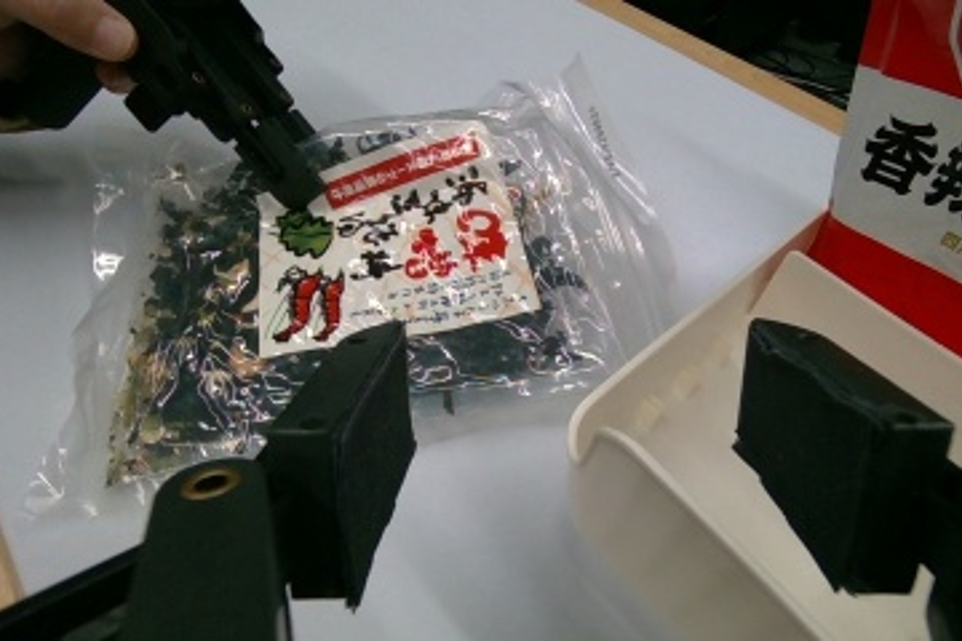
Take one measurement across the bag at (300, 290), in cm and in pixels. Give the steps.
Physical size ≈ 29.7 cm
Endpoints: (80, 341), (650, 210)
Size in pixels = √((650 − 80)² + (341 − 210)²) = 585 px
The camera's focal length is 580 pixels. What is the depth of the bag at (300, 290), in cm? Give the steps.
Distance = focal length × physical size ÷ size in pixels = 580 × 29.7 ÷ 585 = 29.4 cm
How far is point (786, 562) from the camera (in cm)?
22.0
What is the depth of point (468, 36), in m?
0.47
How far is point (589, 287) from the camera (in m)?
0.29
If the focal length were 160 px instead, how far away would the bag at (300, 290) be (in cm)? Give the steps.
Distance = focal length × physical size ÷ size in pixels = 160 × 29.7 ÷ 585 = 8.1 cm
